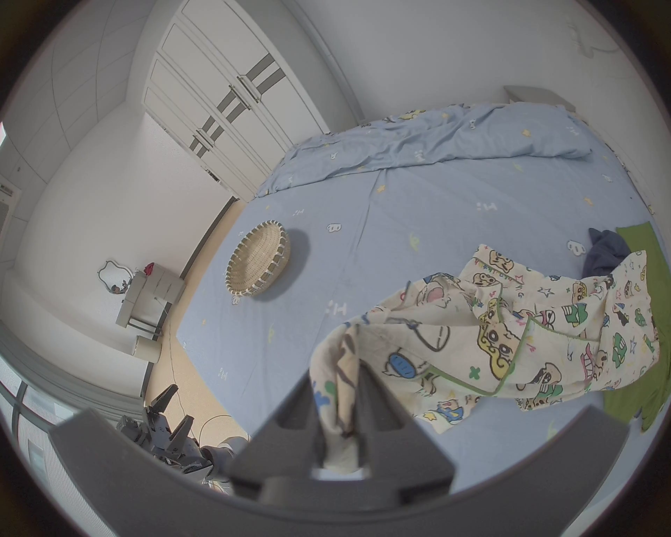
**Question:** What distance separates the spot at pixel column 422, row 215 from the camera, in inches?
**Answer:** Depth: 16.2 inches.

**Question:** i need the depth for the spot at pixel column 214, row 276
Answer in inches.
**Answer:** Estimated at 31.2 inches.

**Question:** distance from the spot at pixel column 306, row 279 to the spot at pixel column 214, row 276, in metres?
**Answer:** It comes to 0.603 metres.

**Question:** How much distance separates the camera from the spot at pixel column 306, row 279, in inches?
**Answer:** Looks like 19.1 inches.

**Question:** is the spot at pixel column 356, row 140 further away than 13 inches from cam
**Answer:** Yes.

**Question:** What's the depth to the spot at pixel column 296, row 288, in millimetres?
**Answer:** 485 millimetres.

